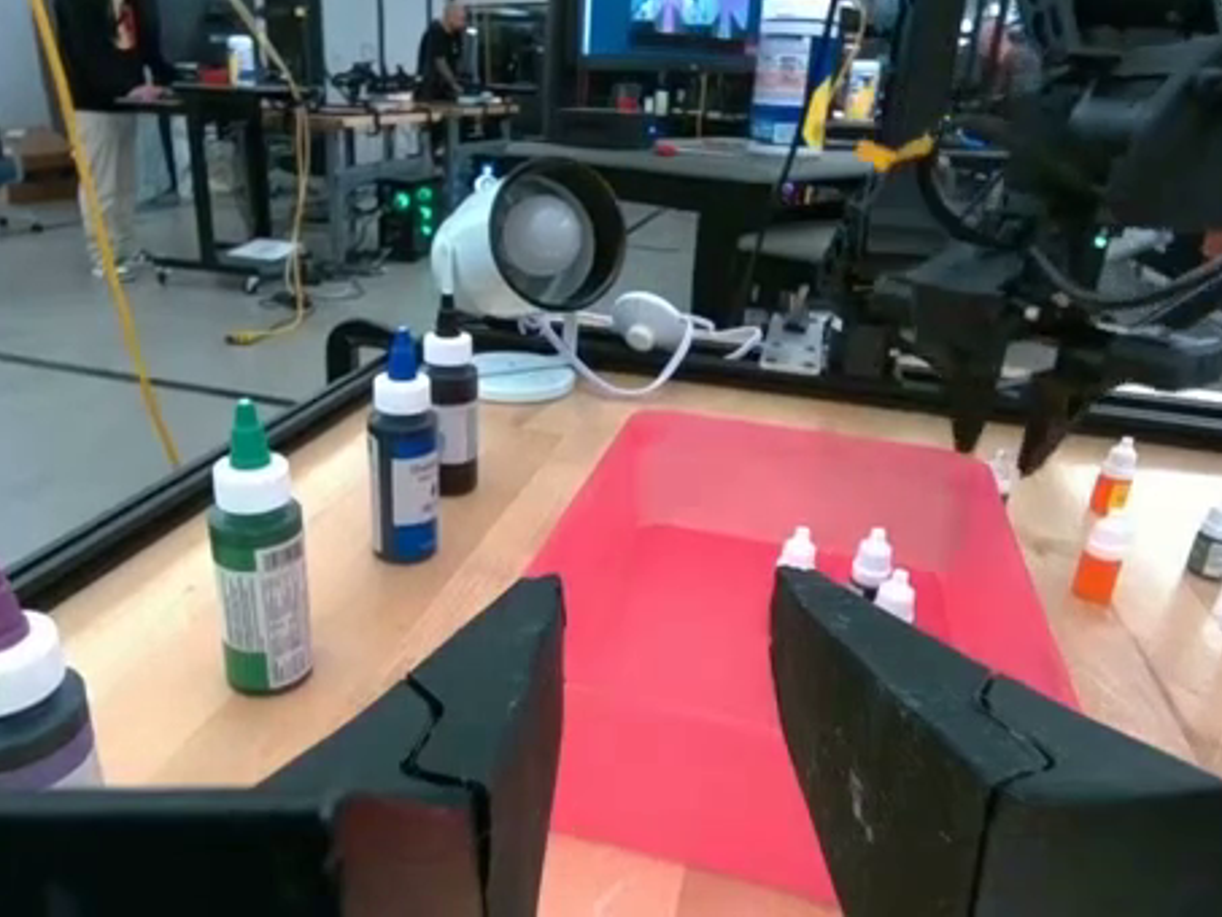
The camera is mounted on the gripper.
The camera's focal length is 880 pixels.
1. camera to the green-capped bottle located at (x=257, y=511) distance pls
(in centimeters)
31.9 cm.
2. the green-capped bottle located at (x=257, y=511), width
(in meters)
0.032 m.
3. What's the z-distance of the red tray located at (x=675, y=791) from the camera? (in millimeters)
260 mm.
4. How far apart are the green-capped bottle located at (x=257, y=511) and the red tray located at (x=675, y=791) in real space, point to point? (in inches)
6.9 in.
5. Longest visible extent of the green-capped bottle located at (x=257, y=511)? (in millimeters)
118 mm.
